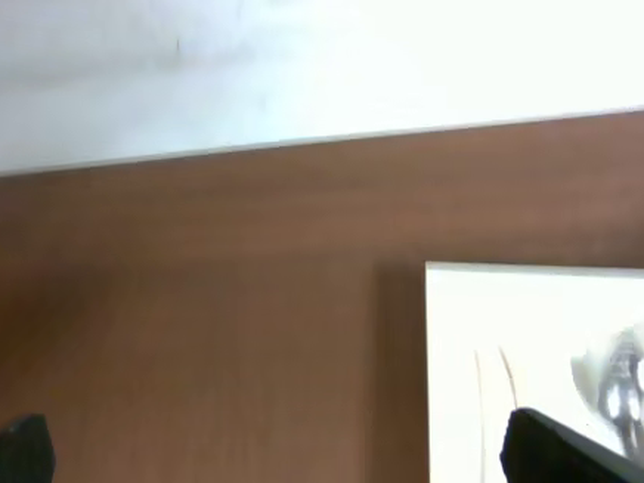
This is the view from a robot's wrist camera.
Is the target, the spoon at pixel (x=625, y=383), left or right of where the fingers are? Right.
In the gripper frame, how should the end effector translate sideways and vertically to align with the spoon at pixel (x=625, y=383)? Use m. 0.26 m right / 0.16 m down.
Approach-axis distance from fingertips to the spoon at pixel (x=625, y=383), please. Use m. 0.21 m.
